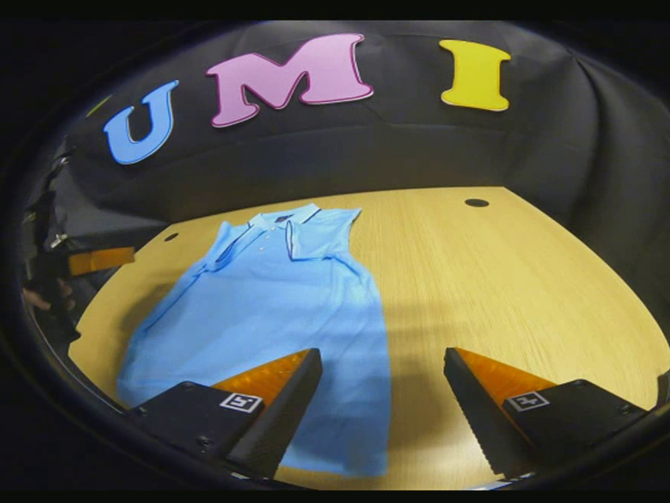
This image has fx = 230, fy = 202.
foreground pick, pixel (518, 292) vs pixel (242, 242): pixel (518, 292)
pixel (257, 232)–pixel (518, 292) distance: 509 mm
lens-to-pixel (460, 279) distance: 265 mm
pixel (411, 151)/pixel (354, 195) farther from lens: pixel (354, 195)
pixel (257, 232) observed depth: 508 mm
